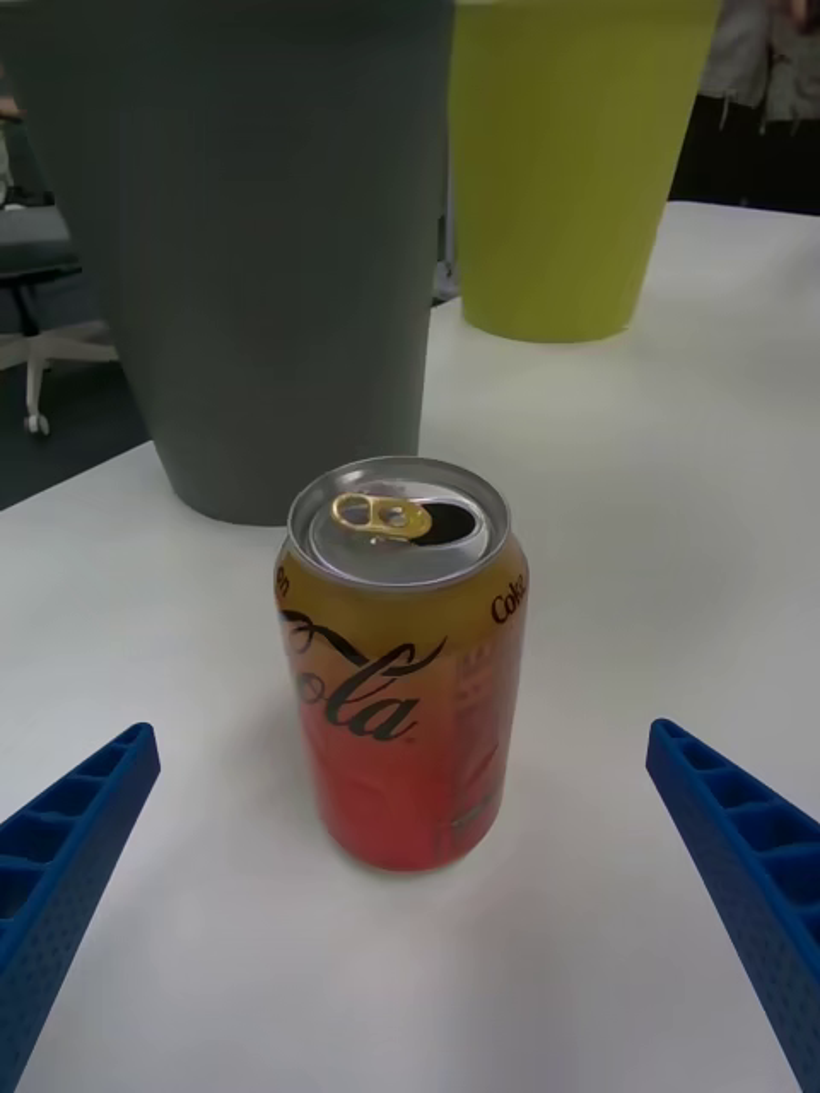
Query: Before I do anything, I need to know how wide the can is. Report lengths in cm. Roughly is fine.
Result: 6 centimeters wide.
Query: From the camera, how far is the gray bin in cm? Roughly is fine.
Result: Somewhere near 27 centimeters.
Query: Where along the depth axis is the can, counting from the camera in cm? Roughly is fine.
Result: That's 15 centimeters.
